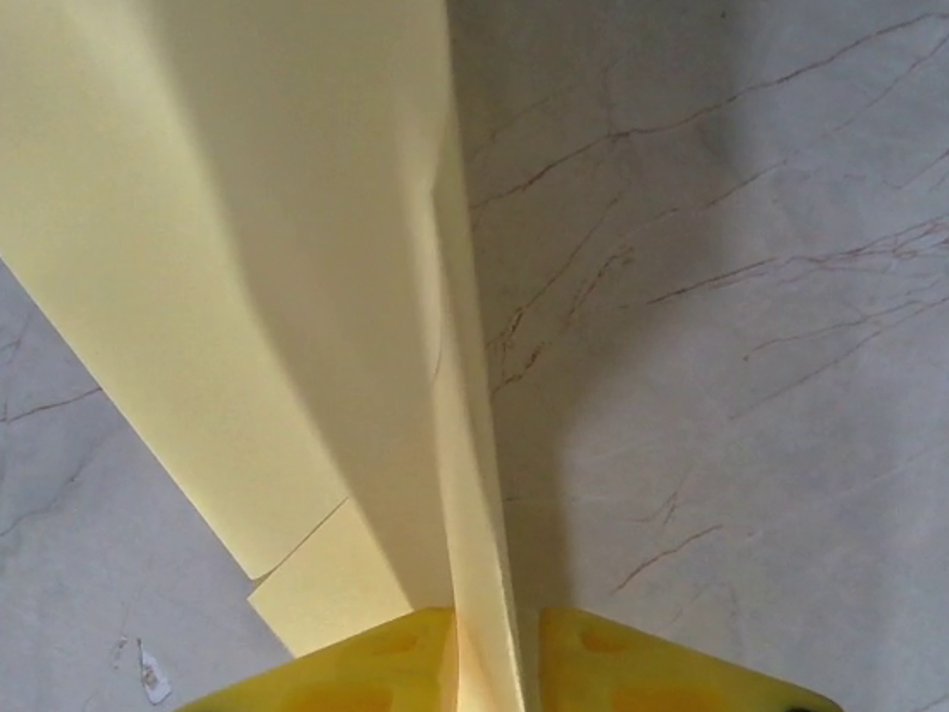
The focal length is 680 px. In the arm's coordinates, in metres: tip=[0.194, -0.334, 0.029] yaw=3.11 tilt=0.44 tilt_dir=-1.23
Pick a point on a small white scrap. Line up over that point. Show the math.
Small white scrap: pixel (155, 687)
Where the gripper would land: (511, 611)
Offset right in the picture ≈ -0.064 m
Offset up in the picture ≈ -0.018 m
Picture right, in the arm's axes = (cos(yaw), sin(yaw)) = (cos(3.11), sin(3.11)) = (-1.000, 0.032)
Picture up, in the arm's axes = (-sin(yaw), cos(yaw)) = (-0.032, -1.000)
Move = offset right × picture right + offset up × picture up = -0.064 × (-1.000, 0.032) + (-0.018) × (-0.032, -1.000) = (0.065, 0.016) m
Target = tip + move = (0.194, -0.334) + (0.065, 0.016) = (0.259, -0.318) m
Length of the move = √(0.065² + 0.016²) = 0.067 m
Lined up before the move (within 0.02 m)? 0.067 ≥ 0.02, so no
